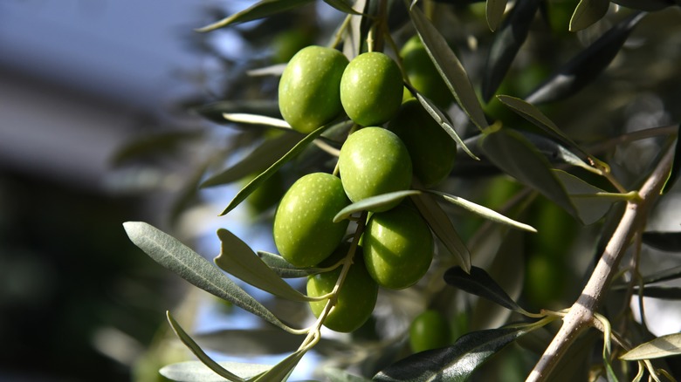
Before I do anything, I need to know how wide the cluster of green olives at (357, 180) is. 1.5 inches
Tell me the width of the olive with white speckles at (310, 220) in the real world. 0.7 inches
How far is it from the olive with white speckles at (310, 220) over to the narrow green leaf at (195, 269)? 1.3 inches
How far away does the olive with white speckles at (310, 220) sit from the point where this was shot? 10.4 inches
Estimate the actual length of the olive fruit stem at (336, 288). 1.4 inches
